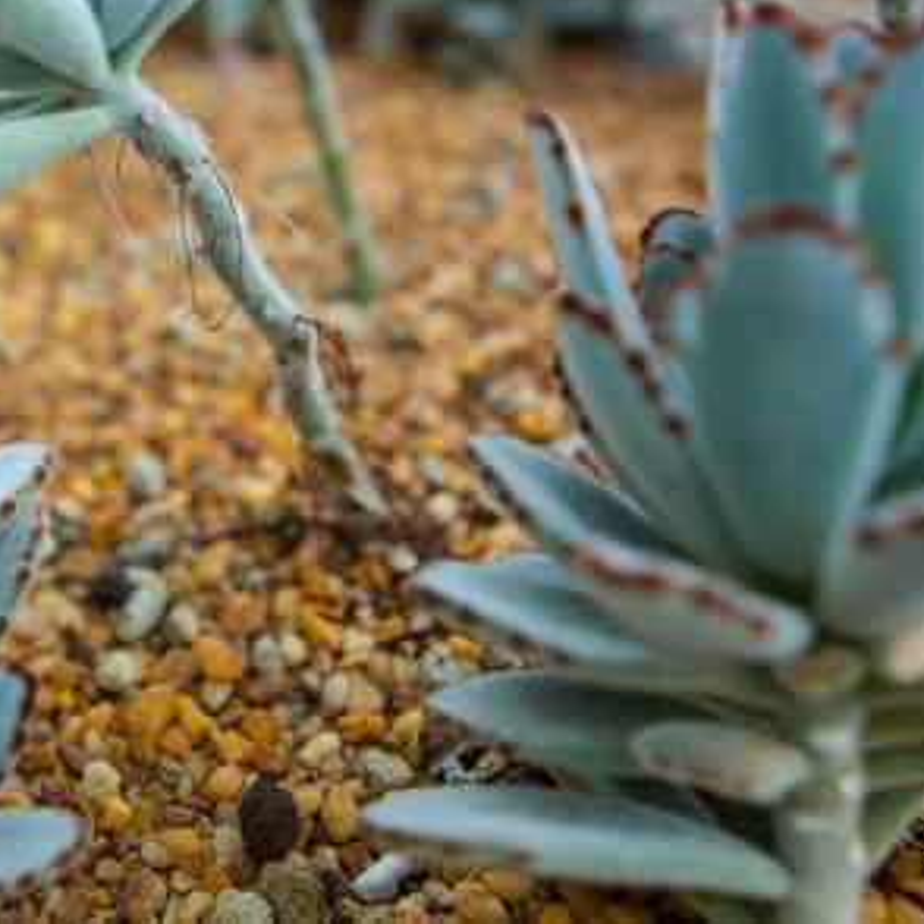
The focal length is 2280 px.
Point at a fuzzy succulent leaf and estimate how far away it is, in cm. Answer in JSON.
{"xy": [573, 840], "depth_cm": 33.1}
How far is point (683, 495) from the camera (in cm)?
33.7
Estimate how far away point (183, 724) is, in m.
0.439
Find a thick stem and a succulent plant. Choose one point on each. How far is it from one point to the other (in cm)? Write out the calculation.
Thick stem: pixel (249, 284), depth ≈ 41.5 cm
Succulent plant: pixel (83, 73), depth ≈ 38.8 cm
Gap across the image ≈ 4.6 cm
Depth gap = 41.5 - 38.8 = 2.7 cm
Total distance = √(gap across the image² + depth gap²) = √(4.6² + 2.7²) = 5.3 cm
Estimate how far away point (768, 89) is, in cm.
33.7
